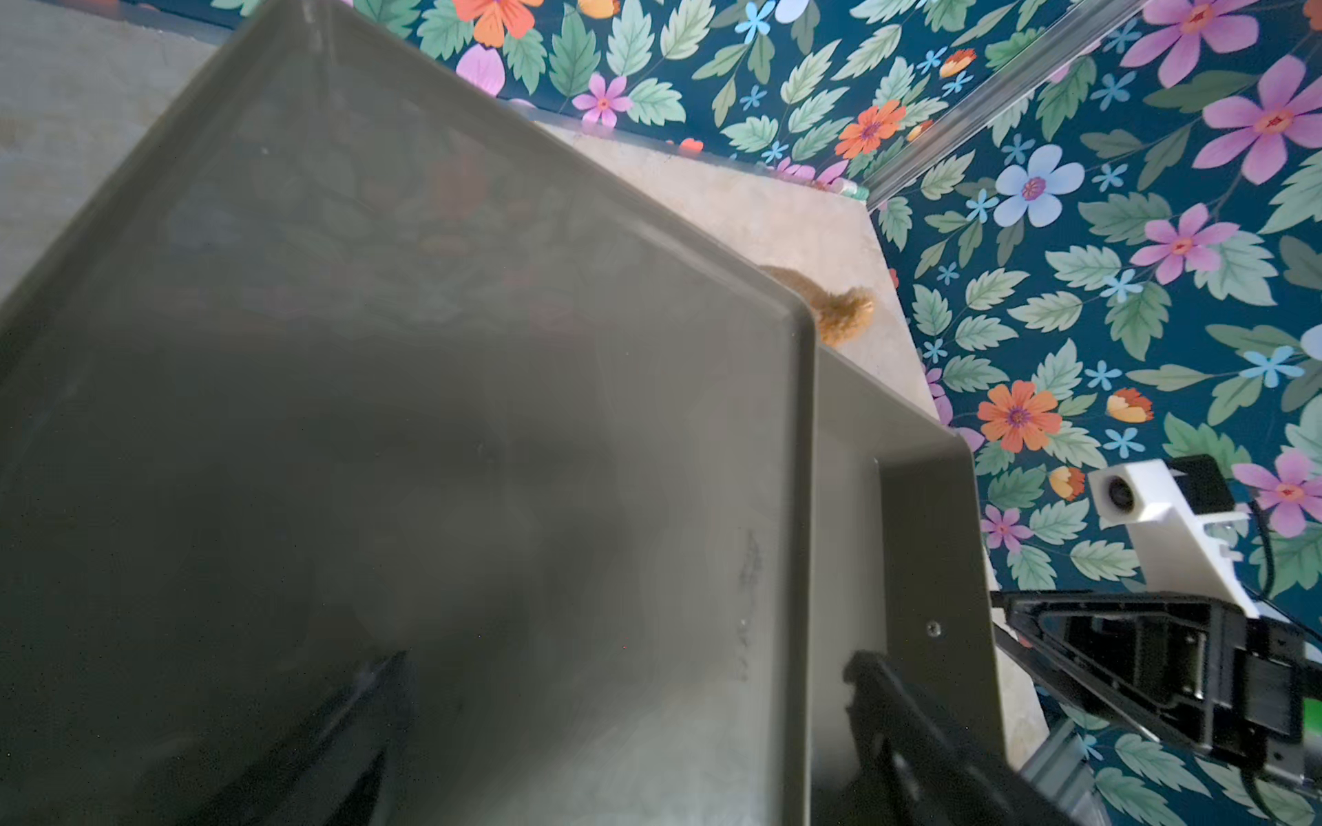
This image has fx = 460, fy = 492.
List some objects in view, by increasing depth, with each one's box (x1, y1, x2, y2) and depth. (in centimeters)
- gray plastic bin: [0, 0, 1000, 824], 11.0 cm
- brown plush toy: [761, 266, 875, 348], 30.9 cm

